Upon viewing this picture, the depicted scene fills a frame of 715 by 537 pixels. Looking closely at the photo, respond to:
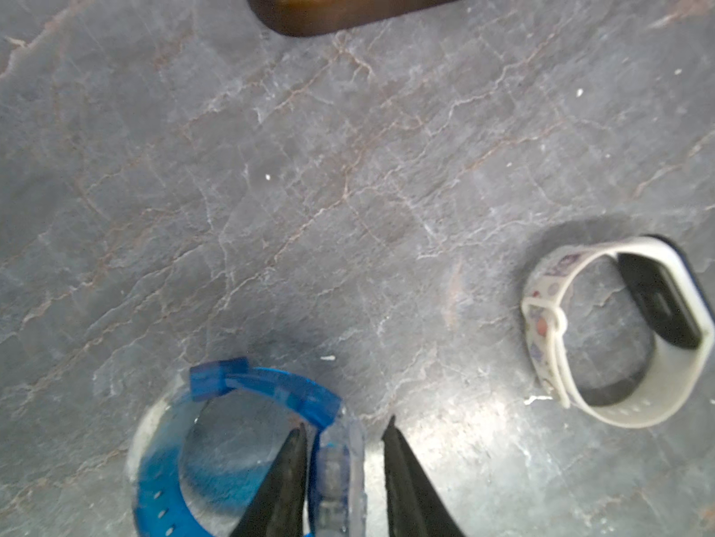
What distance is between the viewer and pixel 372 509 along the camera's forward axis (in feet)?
0.40

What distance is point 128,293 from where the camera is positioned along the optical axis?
112 mm

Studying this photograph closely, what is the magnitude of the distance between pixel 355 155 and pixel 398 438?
0.10 meters

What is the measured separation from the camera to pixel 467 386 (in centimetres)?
12.6

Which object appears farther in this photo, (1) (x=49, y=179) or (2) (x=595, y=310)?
(2) (x=595, y=310)

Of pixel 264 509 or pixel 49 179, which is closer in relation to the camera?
pixel 264 509

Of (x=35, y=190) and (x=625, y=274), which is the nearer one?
(x=35, y=190)

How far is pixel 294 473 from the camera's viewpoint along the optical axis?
0.239ft

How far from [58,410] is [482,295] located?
17.2 cm

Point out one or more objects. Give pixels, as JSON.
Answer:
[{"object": "blue translucent watch", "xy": [271, 383]}]

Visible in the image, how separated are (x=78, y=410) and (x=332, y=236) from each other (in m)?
0.12

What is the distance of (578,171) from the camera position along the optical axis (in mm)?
133

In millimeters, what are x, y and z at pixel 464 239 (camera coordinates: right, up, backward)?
(45, 11, -127)

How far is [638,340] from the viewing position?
13.5cm

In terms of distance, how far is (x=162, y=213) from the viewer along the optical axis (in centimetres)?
11.4

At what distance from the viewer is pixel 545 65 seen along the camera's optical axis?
133 millimetres

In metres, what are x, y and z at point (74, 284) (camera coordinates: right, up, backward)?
(-0.109, -0.006, -0.110)

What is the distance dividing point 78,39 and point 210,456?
0.16 m
